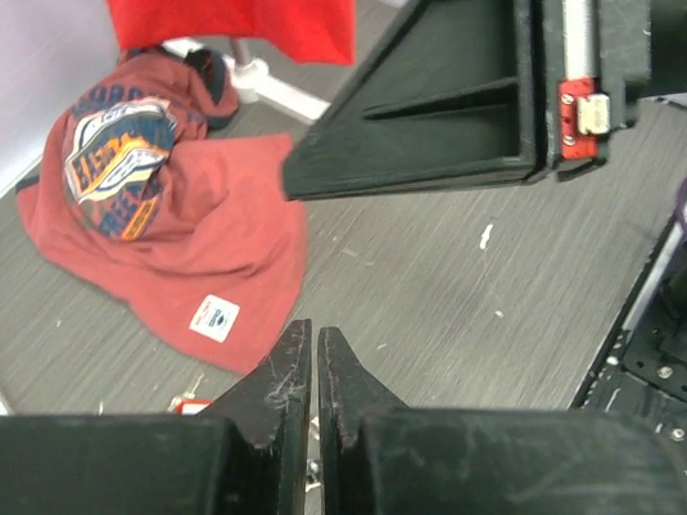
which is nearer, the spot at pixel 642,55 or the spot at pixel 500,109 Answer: The spot at pixel 642,55.
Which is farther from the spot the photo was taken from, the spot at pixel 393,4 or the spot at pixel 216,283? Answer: The spot at pixel 393,4.
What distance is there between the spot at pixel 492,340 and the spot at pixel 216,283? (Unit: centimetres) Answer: 29.4 cm.
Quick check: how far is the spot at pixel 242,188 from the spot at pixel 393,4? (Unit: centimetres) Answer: 40.7 cm.
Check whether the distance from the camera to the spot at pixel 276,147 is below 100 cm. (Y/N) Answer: Y.
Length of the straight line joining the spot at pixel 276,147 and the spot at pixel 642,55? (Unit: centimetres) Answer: 53.5 cm.
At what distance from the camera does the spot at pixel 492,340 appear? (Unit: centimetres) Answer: 50.4 cm.
